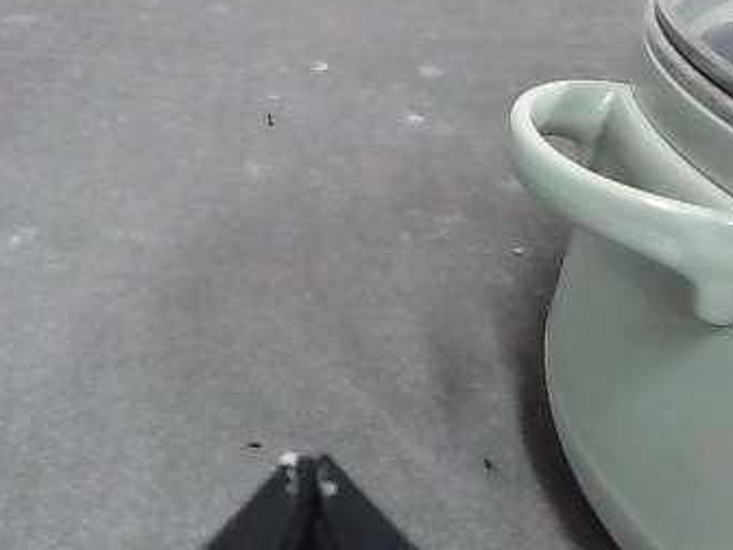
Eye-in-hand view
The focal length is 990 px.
what depth is point (232, 402) at -> The range from the camera to point (232, 402) is 318 mm.
How far into the scene is point (435, 112), counting from the camera? -> From the look of it, point (435, 112) is 530 mm from the camera.
ok so point (387, 326) and point (507, 496), which one is further away from the camera in this shot -> Depth comparison of point (387, 326) and point (507, 496): the farther is point (387, 326).
Could you work out the distance between point (232, 402) and point (707, 289)? -> The Euclidean distance from point (232, 402) to point (707, 289) measures 166 mm.
How far away from the viewer does point (502, 335) sit? -> Along the camera's viewing axis, point (502, 335) is 365 mm out.
Work out how far point (707, 289) is from the camera's viewpoint. -> The distance between the lens and point (707, 289) is 200 mm.
depth of point (526, 516) -> From the look of it, point (526, 516) is 289 mm from the camera.
